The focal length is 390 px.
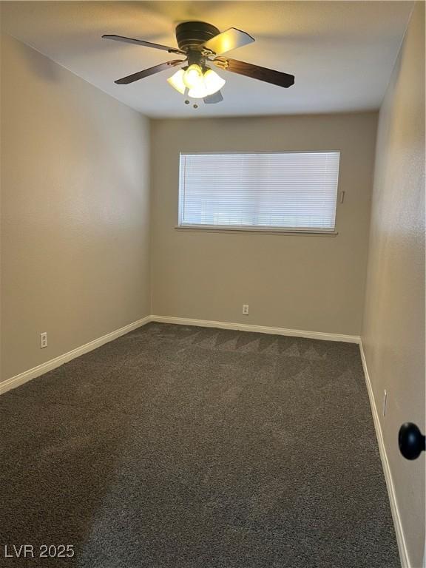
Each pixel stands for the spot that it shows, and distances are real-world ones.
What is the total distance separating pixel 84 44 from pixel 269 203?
250 centimetres

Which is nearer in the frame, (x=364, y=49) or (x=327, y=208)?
(x=364, y=49)

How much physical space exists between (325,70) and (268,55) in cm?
52

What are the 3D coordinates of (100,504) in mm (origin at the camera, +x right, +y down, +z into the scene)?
(-504, 987, 1756)

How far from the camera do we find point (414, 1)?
203 centimetres

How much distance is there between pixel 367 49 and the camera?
8.54 feet

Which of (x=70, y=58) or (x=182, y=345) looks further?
(x=182, y=345)

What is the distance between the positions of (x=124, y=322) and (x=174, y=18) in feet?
10.0

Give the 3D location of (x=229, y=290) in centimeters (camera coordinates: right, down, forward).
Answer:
(20, 8, 476)

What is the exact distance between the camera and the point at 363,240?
4258mm

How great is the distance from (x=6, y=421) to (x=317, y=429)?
6.37 ft

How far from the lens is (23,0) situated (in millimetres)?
2188

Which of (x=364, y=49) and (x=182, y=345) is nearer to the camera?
(x=364, y=49)

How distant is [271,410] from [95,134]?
2.91 m

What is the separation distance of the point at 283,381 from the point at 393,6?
258 cm

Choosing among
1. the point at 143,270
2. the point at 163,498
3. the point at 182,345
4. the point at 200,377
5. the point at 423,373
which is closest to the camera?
the point at 423,373

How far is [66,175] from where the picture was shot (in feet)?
11.0

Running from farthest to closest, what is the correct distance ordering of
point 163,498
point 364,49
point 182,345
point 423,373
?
point 182,345, point 364,49, point 163,498, point 423,373

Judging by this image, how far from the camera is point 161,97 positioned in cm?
379

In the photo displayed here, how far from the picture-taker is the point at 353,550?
155 centimetres

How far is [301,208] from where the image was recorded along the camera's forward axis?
175 inches

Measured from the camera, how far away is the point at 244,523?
5.50ft

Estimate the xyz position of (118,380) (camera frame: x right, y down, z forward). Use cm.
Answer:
(-76, 77, 315)
